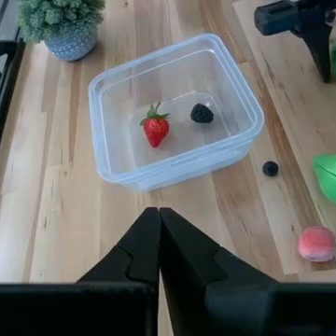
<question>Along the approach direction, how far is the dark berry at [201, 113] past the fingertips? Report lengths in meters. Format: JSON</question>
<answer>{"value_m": 0.265}</answer>
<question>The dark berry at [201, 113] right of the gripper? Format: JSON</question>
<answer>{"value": true}</answer>
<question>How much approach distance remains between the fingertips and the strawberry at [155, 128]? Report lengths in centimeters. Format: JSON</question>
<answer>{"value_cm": 25.6}</answer>
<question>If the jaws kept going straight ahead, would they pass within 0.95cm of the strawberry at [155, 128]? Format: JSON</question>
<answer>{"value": false}</answer>
